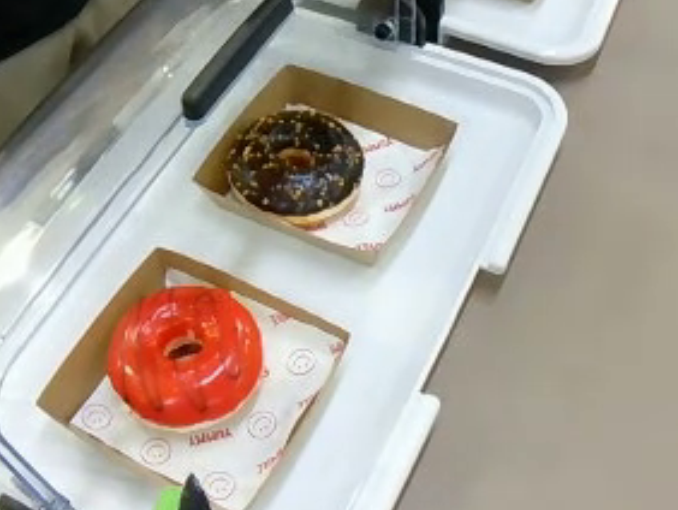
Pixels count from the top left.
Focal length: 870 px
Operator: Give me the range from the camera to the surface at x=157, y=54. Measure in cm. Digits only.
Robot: 42.4
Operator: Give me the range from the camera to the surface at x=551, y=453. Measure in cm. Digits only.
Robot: 49.3
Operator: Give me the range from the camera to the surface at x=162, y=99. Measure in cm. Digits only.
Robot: 39.8
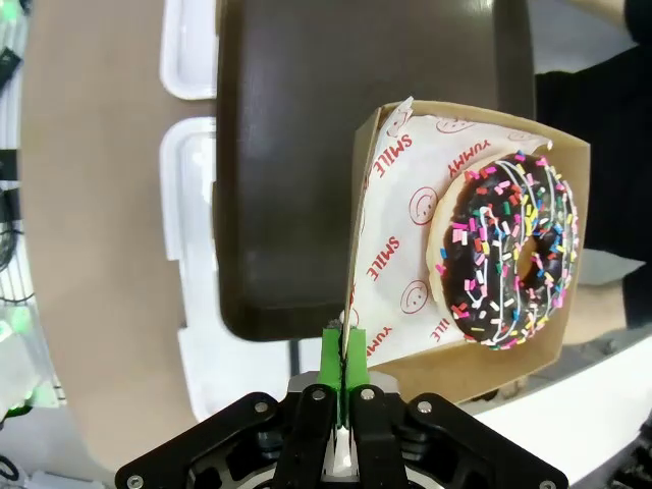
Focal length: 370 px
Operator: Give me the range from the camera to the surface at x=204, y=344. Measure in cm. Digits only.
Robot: 50.7
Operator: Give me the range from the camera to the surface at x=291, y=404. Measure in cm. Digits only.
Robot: 10.2
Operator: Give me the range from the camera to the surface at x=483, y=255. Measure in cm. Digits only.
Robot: 15.4
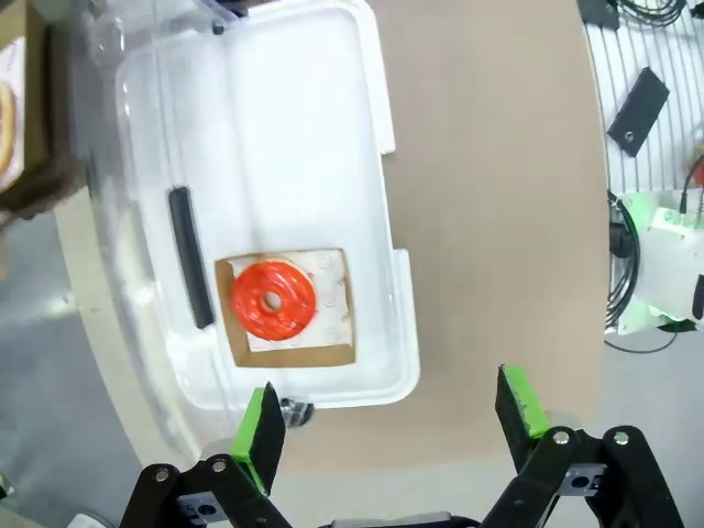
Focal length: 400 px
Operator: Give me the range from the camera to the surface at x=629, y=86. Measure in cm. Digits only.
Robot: 47.4
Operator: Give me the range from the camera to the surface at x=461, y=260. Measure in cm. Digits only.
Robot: 42.1
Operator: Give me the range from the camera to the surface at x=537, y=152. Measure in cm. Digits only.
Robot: 38.5
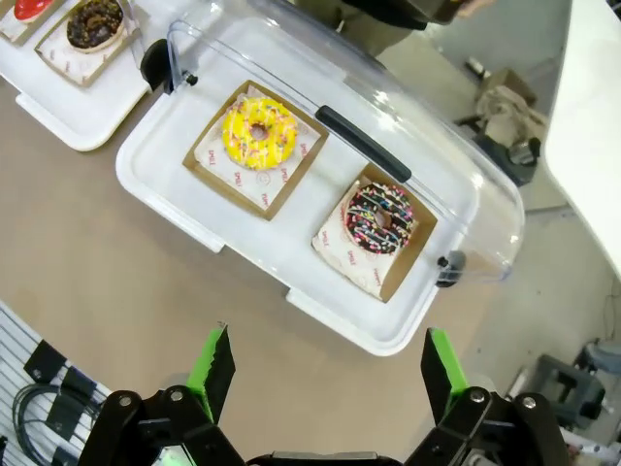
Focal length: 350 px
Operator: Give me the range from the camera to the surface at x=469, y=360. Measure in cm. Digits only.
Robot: 154.7
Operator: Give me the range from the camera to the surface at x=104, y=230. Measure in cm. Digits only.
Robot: 39.6
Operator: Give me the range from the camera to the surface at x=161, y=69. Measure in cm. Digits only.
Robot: 36.1
